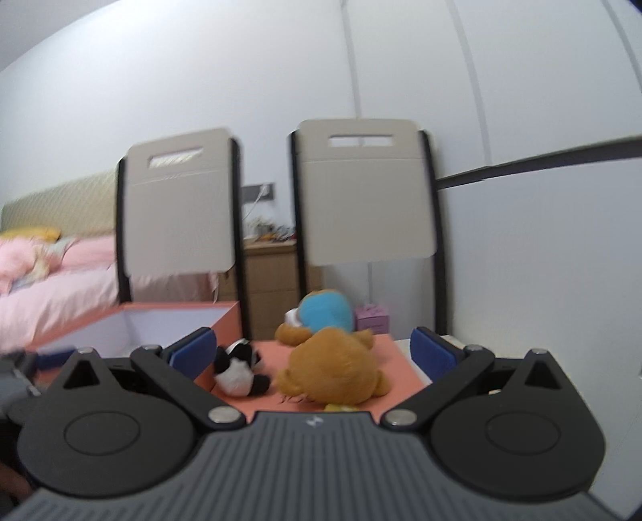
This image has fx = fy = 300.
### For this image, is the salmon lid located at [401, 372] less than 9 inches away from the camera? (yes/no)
No.

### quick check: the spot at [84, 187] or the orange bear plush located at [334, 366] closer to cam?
The orange bear plush located at [334, 366].

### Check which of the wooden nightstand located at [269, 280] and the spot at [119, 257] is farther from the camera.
The wooden nightstand located at [269, 280].

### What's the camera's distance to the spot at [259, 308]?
44.2 inches.

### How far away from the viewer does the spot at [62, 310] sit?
17.3 inches.

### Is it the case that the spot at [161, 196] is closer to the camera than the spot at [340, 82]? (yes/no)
Yes.

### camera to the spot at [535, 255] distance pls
14.0 inches.

